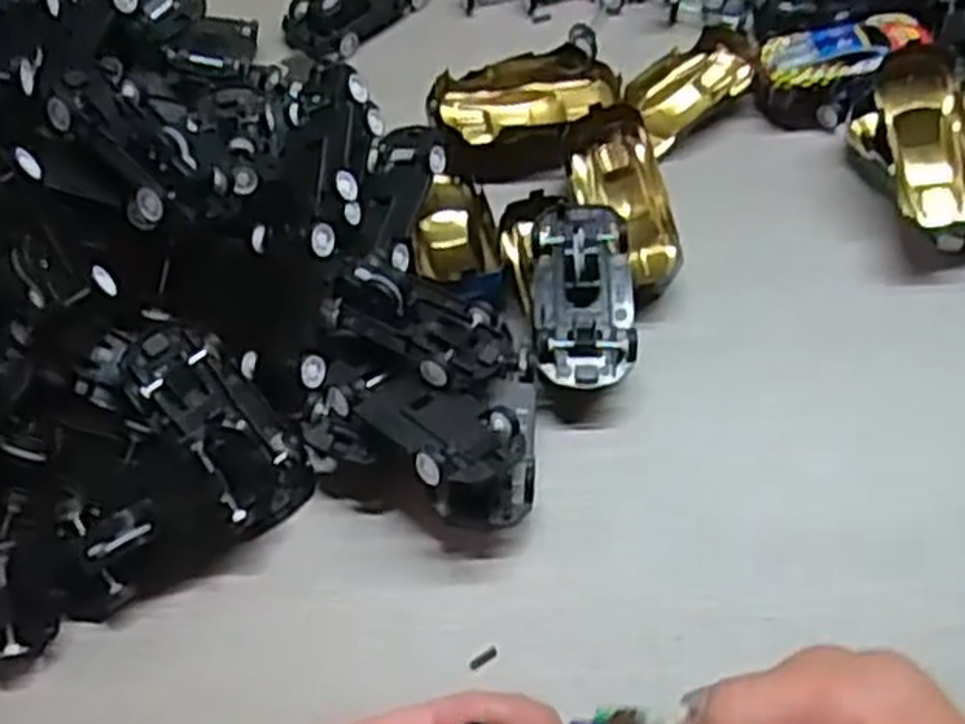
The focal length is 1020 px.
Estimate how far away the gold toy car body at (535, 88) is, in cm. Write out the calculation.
Endpoints: (433, 116), (613, 72)
Real span ≈ 6.7 cm
Span in pixels = √((613 − 433)² + (116 − 72)²) = 185 px
Distance = focal length × real span ÷ span in pixels = 1020 × 6.7 ÷ 185 = 36.9 cm
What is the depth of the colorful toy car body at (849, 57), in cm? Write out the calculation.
Endpoints: (757, 77), (932, 40)
Real span ≈ 6.6 cm
Span in pixels = √((932 − 757)² + (77 − 40)²) = 179 px
Distance = focal length × real span ÷ span in pixels = 1020 × 6.6 ÷ 179 = 37.6 cm
